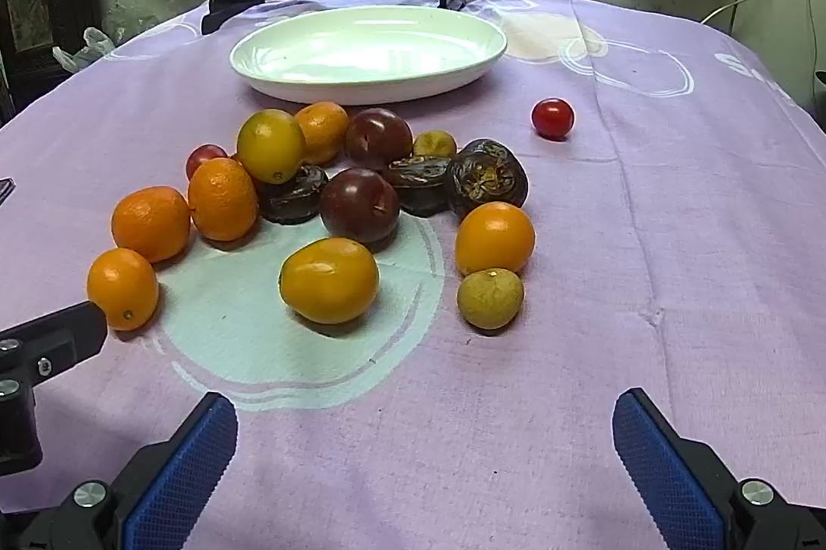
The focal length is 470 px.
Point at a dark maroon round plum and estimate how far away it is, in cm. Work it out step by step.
Position in the image: (359, 207)
Opposite edges: (322, 193), (398, 215)
Size in pixels = √((398 - 322)² + (215 - 193)²) = 79 px
Real size ≈ 3.9 cm
Distance from the camera = focal length × real size / size in pixels = 470 × 3.9 / 79 = 23.2 cm
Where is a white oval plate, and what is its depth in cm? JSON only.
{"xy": [355, 55], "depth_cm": 43.2}
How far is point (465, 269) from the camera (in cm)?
21.2
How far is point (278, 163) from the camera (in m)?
0.228
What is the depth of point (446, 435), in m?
0.163
